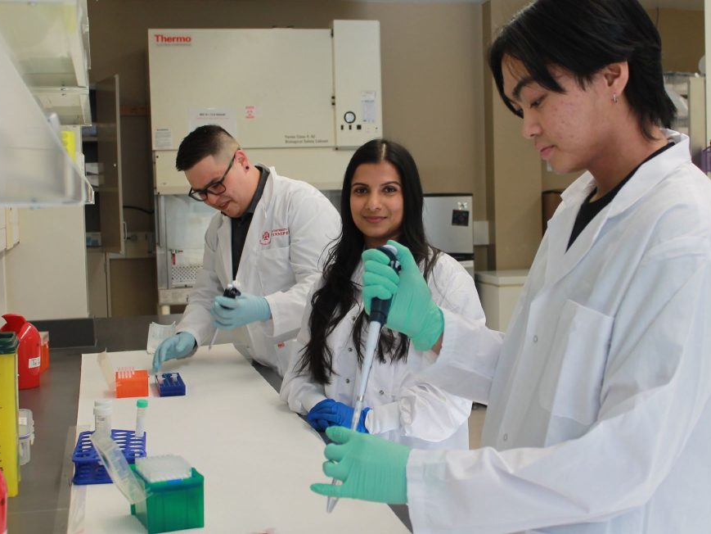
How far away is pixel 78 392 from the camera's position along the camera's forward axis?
7.41ft

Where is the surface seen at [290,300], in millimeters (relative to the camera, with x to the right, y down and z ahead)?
(-199, 101, 2463)

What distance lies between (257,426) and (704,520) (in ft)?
3.49

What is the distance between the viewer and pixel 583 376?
1006 mm

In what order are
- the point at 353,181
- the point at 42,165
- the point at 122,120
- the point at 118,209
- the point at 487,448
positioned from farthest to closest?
the point at 122,120 → the point at 118,209 → the point at 353,181 → the point at 487,448 → the point at 42,165

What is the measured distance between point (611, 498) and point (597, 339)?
0.61 ft

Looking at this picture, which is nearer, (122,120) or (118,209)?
(118,209)

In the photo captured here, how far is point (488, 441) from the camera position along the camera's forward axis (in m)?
1.24

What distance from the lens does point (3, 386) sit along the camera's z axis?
1.31 m

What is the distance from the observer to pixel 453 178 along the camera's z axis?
18.2 feet

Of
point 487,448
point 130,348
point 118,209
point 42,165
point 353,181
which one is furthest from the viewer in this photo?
point 118,209

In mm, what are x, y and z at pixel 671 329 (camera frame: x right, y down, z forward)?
(353, 70, 905)

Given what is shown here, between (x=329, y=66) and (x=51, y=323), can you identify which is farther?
(x=329, y=66)

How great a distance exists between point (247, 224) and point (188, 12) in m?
2.80

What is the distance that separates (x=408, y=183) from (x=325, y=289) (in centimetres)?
33

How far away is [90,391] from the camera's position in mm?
2234

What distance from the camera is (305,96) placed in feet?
15.3

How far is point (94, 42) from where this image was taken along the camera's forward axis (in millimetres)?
4957

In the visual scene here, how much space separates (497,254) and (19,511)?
14.5 ft

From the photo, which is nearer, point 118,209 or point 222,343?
point 222,343

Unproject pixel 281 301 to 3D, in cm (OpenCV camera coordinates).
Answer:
(-22, 10, 245)

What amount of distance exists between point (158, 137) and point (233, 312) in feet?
7.99

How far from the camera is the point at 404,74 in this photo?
5.42 meters
